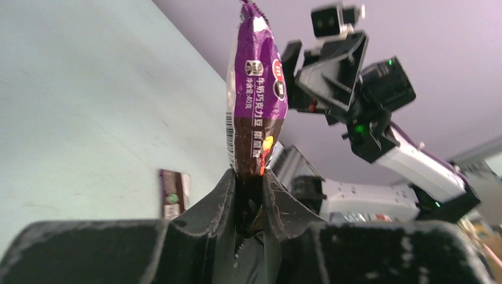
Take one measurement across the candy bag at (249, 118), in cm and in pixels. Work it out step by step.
Actual span ≈ 2.8 cm
Opposite edges: (226, 118), (283, 118)
Span in pixels = 283 − 226 = 57 px
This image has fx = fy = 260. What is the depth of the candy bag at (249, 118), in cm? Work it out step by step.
Depth = focal length × actual span ÷ span in pixels = 260 × 2.8 ÷ 57 = 12.8 cm
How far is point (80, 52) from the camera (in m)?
0.519
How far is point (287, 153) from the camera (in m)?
0.864
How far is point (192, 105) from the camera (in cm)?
66.5
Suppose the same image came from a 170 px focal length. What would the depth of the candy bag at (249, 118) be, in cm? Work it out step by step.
Depth = focal length × actual span ÷ span in pixels = 170 × 2.8 ÷ 57 = 8.4 cm
